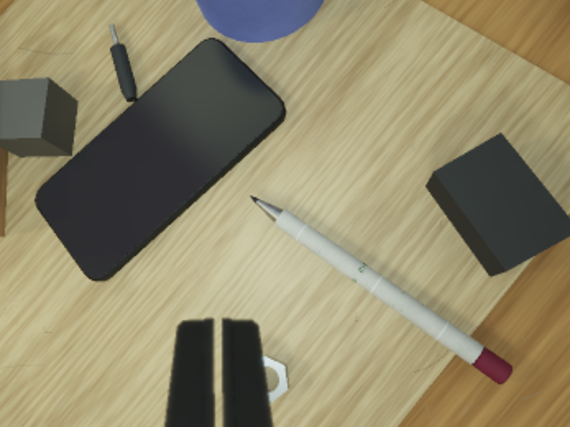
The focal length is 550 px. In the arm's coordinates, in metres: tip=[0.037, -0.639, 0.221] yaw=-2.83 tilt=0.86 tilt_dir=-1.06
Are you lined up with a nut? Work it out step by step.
Nut: at (281, 375)
Going straight down, the gripper lands at: (310, 324)
Offset right in the image: about -0.015 m
Offset up in the image: about -0.023 m
Image right, in the arm's axes = (cos(yaw), sin(yaw)) = (cos(-2.83), sin(-2.83)) = (-0.952, -0.307)
Image up, in the arm's axes = (-sin(yaw), cos(yaw)) = (0.307, -0.952)
Move = offset right * image right + offset up * image up = -0.015 * (-0.952, -0.307) + (-0.023) * (0.307, -0.952) = (0.007, 0.027) m
Goal = tip + move = (0.037, -0.639) + (0.007, 0.027) = (0.044, -0.612) m
Distance to move = sqrt(0.007^2 + 0.027^2) = 0.028 m
Lined up (within 0.02 m)? 0.028 >= 0.02, so no
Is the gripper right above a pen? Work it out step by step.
Pen: at (390, 294)
Going straight down, the gripper lands at: (310, 324)
Offset right in the image: about 0.039 m
Offset up in the image: about 0.015 m
Image right, in the arm's axes = (cos(yaw), sin(yaw)) = (cos(-2.83), sin(-2.83)) = (-0.952, -0.307)
Image up, in the arm's axes = (-sin(yaw), cos(yaw)) = (0.307, -0.952)
Move = offset right * image right + offset up * image up = 0.039 * (-0.952, -0.307) + 0.015 * (0.307, -0.952) = (-0.033, -0.026) m
Goal = tip + move = (0.037, -0.639) + (-0.033, -0.026) = (0.004, -0.665) m
Distance to move = sqrt((-0.033)^2 + (-0.026)^2) = 0.042 m
Lined up (within 0.02 m)? 0.042 >= 0.02, so no
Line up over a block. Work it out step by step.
Block: at (498, 206)
Going straight down, the gripper lands at: (310, 324)
Offset right in the image: about 0.088 m
Offset up in the image: about 0.051 m
Image right, in the arm's axes = (cos(yaw), sin(yaw)) = (cos(-2.83), sin(-2.83)) = (-0.952, -0.307)
Image up, in the arm's axes = (-sin(yaw), cos(yaw)) = (0.307, -0.952)
Move = offset right * image right + offset up * image up = 0.088 * (-0.952, -0.307) + 0.051 * (0.307, -0.952) = (-0.068, -0.076) m
Goal = tip + move = (0.037, -0.639) + (-0.068, -0.076) = (-0.031, -0.715) m
Distance to move = sqrt((-0.068)^2 + (-0.076)^2) = 0.102 m
Already lined up (within 0.02 m)? 0.102 >= 0.02, so no
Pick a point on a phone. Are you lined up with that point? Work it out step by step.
Phone: at (158, 158)
Going straight down, the gripper lands at: (310, 324)
Offset right in the image: about -0.081 m
Offset up in the image: about 0.093 m
Image right, in the arm's axes = (cos(yaw), sin(yaw)) = (cos(-2.83), sin(-2.83)) = (-0.952, -0.307)
Image up, in the arm's axes = (-sin(yaw), cos(yaw)) = (0.307, -0.952)
Move = offset right * image right + offset up * image up = -0.081 * (-0.952, -0.307) + 0.093 * (0.307, -0.952) = (0.106, -0.064) m
Goal = tip + move = (0.037, -0.639) + (0.106, -0.064) = (0.143, -0.703) m
Distance to move = sqrt(0.106^2 + (-0.064)^2) = 0.124 m
Lined up (within 0.02 m)? 0.124 >= 0.02, so no
